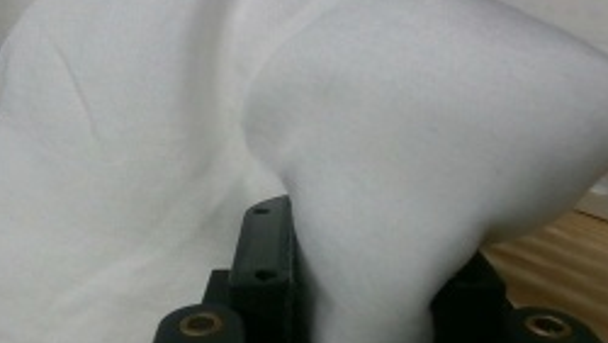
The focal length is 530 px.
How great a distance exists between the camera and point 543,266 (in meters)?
0.19

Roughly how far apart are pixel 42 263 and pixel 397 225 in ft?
0.30

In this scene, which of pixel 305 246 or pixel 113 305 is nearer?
pixel 305 246

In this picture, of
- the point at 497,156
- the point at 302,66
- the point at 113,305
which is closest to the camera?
the point at 497,156

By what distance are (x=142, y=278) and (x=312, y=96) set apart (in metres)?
0.06

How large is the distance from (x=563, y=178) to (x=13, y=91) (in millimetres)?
140

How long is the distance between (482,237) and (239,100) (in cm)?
5.7

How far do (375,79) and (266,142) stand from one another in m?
0.03

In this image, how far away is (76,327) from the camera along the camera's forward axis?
0.12m

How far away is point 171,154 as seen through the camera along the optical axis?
116 mm

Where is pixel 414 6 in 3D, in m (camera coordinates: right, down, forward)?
(0.018, -0.027, 0.090)

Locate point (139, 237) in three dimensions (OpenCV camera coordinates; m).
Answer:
(-0.038, 0.015, 0.120)

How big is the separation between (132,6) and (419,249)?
0.09 meters

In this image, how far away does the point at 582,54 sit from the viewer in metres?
0.08

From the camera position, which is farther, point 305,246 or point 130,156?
point 130,156

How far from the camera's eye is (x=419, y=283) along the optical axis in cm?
7.7

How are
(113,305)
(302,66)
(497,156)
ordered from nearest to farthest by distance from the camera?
(497,156) < (302,66) < (113,305)

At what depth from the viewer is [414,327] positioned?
78 millimetres

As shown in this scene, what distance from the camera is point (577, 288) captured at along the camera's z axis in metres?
0.18

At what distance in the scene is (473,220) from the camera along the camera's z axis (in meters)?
0.08

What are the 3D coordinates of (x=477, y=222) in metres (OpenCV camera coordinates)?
(0.026, 0.008, 0.078)

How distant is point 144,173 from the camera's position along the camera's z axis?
11.9 centimetres
